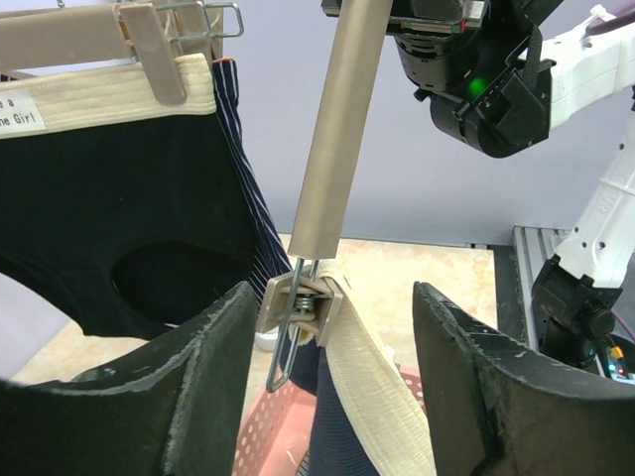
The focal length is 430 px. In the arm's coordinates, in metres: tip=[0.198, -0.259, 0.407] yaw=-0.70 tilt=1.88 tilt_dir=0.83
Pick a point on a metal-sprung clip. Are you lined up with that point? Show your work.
Metal-sprung clip: at (307, 297)
Spot straight below the gripper: (360, 450)
Gap right in the picture ≈ -0.010 m
Gap up in the picture ≈ 0.006 m
Picture right, in the arm's axes = (cos(yaw), sin(yaw)) = (cos(-0.70), sin(-0.70)) = (0.765, -0.644)
Picture up, in the arm's axes = (-sin(yaw), cos(yaw)) = (0.644, 0.765)
Move = gap right * picture right + gap up * picture up = -0.010 * (0.765, -0.644) + 0.006 * (0.644, 0.765) = (-0.004, 0.011) m
New position = tip + move = (0.198, -0.259) + (-0.004, 0.011) = (0.194, -0.248) m
Distance to move = sqrt((-0.004)^2 + 0.011^2) = 0.012 m
Lined up (within 0.02 m)? 0.012 < 0.02, so yes
